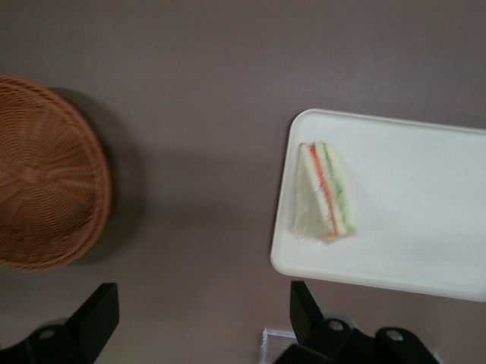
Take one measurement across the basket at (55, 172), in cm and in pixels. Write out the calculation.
True span ≈ 25.6 cm
Edges: (55, 95), (55, 267)
Span in pixels = 267 - 95 = 172 px
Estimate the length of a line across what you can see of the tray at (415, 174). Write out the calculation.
True span ≈ 26.8 cm
Edges: (377, 286), (399, 119)
Span in pixels = sqrt((399 - 377)^2 + (286 - 119)^2) = 168 px
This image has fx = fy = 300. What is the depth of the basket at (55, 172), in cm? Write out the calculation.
Distance from the camera = focal length * true span / span in pixels = 300 * 25.6 / 172 = 44.7 cm
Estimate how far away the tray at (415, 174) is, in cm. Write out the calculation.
Distance from the camera = focal length * true span / span in pixels = 300 * 26.8 / 168 = 47.9 cm
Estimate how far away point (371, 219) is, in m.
0.461
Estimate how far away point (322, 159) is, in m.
0.444
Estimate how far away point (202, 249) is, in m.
0.491
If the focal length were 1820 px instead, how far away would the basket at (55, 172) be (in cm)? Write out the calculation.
Distance from the camera = focal length * true span / span in pixels = 1820 * 25.6 / 172 = 270.9 cm
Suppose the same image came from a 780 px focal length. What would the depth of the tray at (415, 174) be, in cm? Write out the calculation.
Distance from the camera = focal length * true span / span in pixels = 780 * 26.8 / 168 = 124.4 cm
